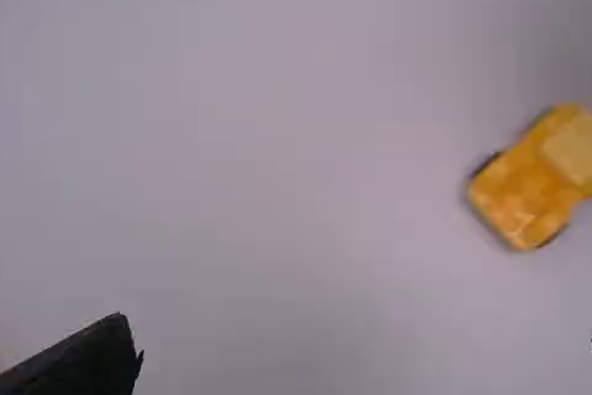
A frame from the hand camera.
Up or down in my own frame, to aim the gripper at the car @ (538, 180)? Down.
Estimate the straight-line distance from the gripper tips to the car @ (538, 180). 8.7 inches.
